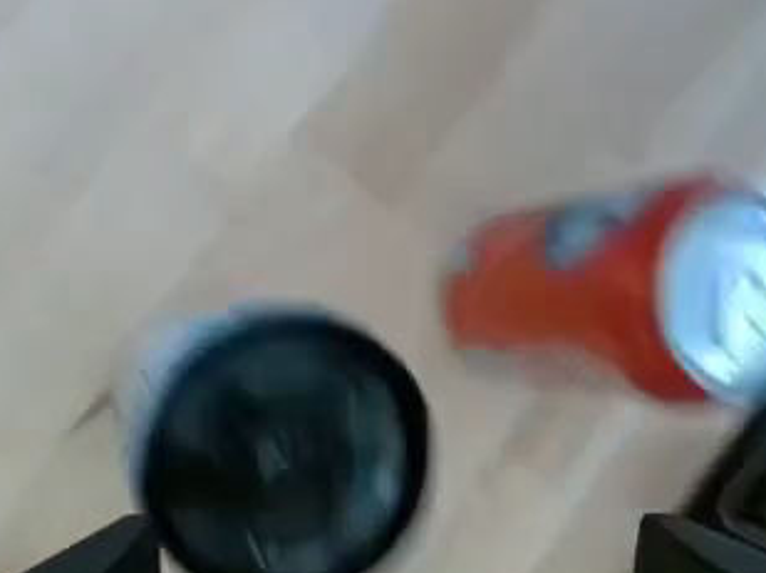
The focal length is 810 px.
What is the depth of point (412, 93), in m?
0.30
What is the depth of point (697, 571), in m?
0.09
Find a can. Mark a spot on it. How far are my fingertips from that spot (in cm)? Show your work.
Where the fingertips would meet: at (389, 548), depth ≈ 11.0 cm
Can: at (650, 288), depth ≈ 20.3 cm
Forward = object depth - fingertip depth = 20.3 - 11.0 = 9.3 cm
Right of the fingertips ≈ 7.5 cm
Down from the fingertips ≈ -4.9 cm
Total distance = sqrt(forward^2 + right^2 + down^2) = sqrt(9.3^2 + 7.5^2 + (-4.9)^2) = 12.9 cm
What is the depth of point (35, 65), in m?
0.26
